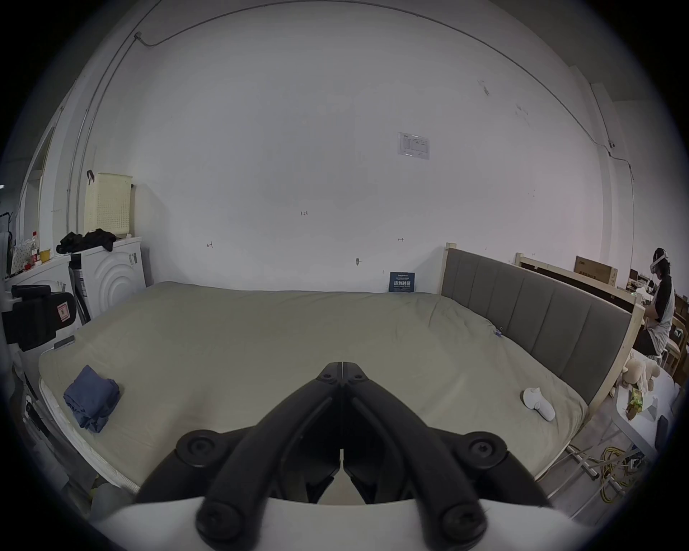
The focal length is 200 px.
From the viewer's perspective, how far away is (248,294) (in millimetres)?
1072

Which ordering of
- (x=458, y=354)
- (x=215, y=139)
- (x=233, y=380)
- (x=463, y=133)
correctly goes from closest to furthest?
1. (x=233, y=380)
2. (x=458, y=354)
3. (x=215, y=139)
4. (x=463, y=133)

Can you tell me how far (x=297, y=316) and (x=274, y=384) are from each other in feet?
1.375

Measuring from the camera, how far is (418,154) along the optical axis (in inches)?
44.38

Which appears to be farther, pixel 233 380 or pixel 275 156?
pixel 275 156

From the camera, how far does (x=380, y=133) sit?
3.521ft

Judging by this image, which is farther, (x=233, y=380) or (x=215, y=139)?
(x=215, y=139)

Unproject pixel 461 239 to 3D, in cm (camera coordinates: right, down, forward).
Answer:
(84.1, -26.5, 130.0)

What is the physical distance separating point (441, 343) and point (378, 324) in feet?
0.896

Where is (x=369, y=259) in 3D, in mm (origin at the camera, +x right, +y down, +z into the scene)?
(158, -101, 1275)

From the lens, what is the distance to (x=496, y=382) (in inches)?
17.49

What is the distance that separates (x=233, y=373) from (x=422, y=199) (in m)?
1.340

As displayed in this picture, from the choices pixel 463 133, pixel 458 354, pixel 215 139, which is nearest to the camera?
pixel 458 354

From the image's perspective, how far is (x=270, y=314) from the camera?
33.74 inches

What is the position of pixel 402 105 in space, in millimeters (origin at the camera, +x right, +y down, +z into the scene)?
(386, -1145, 1023)

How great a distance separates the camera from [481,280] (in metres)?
0.874

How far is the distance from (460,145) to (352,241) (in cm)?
108.6

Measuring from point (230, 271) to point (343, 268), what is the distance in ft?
2.444

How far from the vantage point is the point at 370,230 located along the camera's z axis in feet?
4.035

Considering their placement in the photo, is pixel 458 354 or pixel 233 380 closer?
pixel 233 380

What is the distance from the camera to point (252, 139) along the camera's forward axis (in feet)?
3.300

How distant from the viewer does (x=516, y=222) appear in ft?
4.280

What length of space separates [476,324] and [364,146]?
1157 mm
